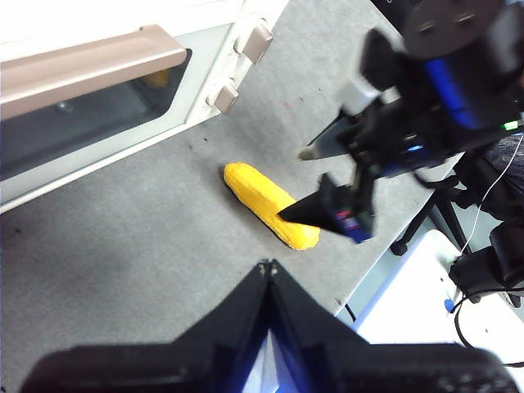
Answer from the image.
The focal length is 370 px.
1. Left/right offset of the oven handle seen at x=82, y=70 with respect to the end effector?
3.7 inches left.
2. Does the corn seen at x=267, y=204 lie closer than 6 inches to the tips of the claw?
Nope.
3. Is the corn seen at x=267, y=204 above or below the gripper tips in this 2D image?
Above.
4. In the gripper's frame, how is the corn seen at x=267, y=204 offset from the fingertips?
0.1 inches left, then 3.2 inches down, then 10.9 inches forward.
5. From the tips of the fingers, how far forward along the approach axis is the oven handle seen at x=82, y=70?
About 3.6 inches.
